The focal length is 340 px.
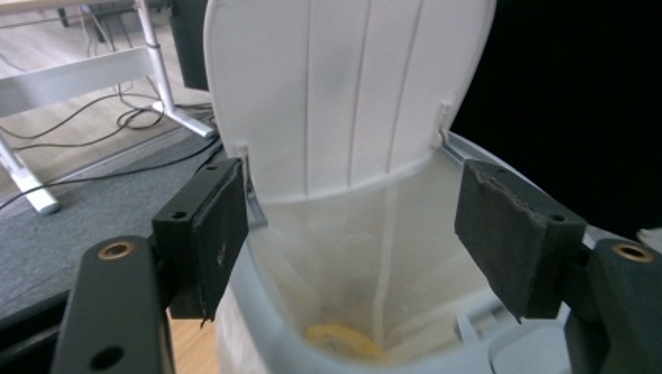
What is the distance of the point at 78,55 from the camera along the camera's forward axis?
243.8cm

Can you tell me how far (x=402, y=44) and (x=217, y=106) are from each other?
110 mm

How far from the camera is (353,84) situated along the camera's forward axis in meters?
0.197

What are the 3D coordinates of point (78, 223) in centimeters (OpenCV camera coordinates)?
(-94.4, 14.1, 126.2)

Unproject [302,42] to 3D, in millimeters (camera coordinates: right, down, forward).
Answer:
(-13, -71, 166)

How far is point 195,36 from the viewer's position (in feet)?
5.510

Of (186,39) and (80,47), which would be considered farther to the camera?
(80,47)

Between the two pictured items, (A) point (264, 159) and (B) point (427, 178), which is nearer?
(A) point (264, 159)

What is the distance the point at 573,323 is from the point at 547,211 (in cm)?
2.4

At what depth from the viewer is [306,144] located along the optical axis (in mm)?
205

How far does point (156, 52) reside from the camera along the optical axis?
166.7 cm

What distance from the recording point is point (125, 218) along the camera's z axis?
1297 millimetres

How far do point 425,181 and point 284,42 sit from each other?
15.1cm

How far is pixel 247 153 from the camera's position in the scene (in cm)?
18.7

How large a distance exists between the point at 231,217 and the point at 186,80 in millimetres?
2117

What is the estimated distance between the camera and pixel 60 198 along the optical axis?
1355 millimetres

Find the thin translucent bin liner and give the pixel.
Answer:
(367,257)

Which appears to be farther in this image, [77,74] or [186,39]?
[186,39]
